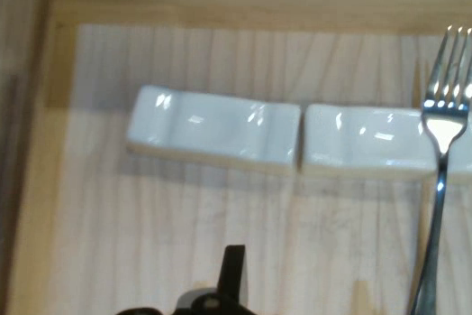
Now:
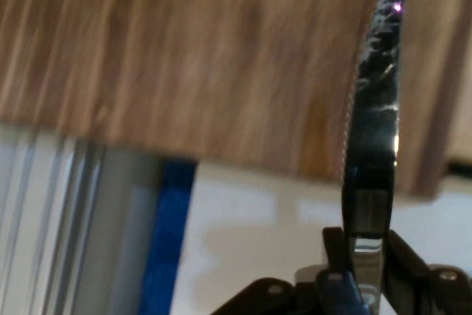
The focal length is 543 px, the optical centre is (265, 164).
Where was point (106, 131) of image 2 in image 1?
out of view
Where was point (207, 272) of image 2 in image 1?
out of view
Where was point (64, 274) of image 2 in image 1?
out of view
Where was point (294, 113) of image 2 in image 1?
out of view
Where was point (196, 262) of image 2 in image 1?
out of view
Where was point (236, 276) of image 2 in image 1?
out of view
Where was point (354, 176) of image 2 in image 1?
moved
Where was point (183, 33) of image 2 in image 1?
out of view
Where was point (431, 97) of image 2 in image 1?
out of view
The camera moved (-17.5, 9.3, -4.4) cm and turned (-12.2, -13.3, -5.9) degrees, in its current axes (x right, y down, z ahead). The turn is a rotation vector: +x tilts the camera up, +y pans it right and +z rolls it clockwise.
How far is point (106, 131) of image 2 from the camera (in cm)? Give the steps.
Same point in image 1: out of view, so can't triangulate
Depth ≈ 34.1 cm
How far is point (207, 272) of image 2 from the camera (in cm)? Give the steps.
Same point in image 1: out of view, so can't triangulate
Depth ≈ 46.2 cm
